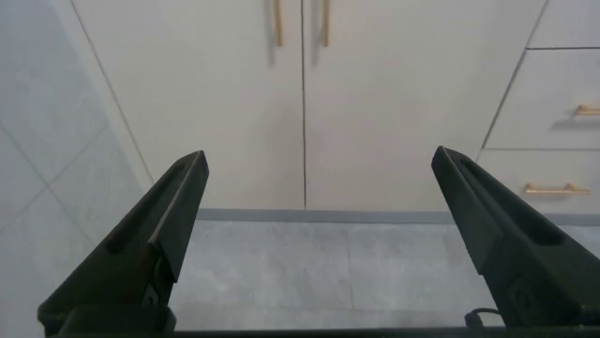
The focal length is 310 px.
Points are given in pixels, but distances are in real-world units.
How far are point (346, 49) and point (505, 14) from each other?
0.885 feet

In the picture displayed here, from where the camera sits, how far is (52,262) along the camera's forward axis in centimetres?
53.4

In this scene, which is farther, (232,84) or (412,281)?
(412,281)

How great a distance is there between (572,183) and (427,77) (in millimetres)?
500

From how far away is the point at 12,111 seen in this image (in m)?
0.46

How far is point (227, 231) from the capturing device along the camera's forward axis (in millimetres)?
919

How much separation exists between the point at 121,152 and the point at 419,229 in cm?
83.5

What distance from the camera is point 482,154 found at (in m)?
0.68

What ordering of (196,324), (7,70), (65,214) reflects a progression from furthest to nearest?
(196,324)
(65,214)
(7,70)

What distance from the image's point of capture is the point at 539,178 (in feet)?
2.38

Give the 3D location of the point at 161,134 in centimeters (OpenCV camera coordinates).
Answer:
(-31.0, -9.8, 68.5)

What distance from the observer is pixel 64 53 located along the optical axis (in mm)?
542

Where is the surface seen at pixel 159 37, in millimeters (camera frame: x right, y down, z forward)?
(-253, -259, 544)

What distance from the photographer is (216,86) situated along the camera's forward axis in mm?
604

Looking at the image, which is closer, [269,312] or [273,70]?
[273,70]

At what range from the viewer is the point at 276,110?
0.63 metres

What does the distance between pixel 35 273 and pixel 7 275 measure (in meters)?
0.05

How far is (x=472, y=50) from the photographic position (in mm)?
529

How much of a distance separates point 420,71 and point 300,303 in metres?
0.59

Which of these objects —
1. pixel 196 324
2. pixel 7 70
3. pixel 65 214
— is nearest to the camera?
pixel 7 70

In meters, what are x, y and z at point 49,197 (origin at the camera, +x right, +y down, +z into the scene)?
(-0.440, 0.035, 0.524)

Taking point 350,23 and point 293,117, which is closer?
point 350,23

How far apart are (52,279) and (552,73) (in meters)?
1.01
